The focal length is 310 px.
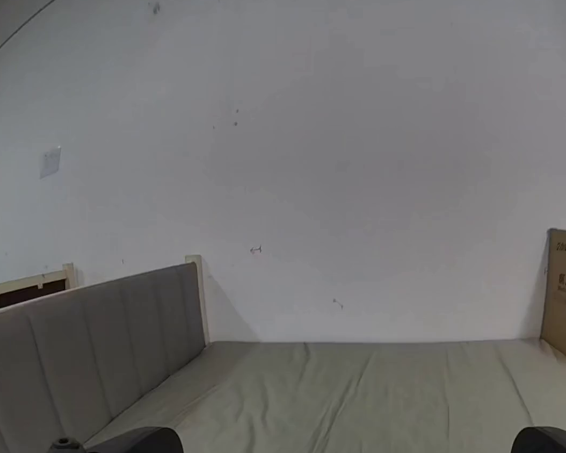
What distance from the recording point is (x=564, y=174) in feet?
3.066

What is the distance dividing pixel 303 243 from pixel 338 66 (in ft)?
2.495

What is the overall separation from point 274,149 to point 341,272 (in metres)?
0.566

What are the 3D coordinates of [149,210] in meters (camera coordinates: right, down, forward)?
(-0.628, -0.095, 1.381)

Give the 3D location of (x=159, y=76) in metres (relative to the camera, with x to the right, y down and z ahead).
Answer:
(-0.643, -0.775, 1.402)

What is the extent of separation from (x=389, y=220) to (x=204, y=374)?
874 mm

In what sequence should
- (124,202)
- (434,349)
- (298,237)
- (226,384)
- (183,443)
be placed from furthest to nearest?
(124,202) > (298,237) > (434,349) > (226,384) > (183,443)

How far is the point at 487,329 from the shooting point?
1009mm

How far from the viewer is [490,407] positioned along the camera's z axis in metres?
0.540

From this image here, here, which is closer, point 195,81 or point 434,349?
point 434,349

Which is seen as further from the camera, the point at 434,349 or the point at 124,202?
the point at 124,202

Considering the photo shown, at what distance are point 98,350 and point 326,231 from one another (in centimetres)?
88.3

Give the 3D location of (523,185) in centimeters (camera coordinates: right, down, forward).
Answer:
(96.3, -22.3, 99.1)

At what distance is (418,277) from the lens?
3.584ft

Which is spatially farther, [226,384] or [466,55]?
[466,55]

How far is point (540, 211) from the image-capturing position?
96.7cm

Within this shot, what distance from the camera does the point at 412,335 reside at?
1087 mm

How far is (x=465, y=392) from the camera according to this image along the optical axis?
0.641 m

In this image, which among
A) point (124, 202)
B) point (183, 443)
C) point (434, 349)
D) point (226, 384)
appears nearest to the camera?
point (183, 443)

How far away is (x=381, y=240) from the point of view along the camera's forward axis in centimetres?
113.2

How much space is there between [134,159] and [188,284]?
71.1 centimetres

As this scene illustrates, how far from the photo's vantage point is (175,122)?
4.473 feet

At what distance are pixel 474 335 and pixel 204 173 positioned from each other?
52.67 inches
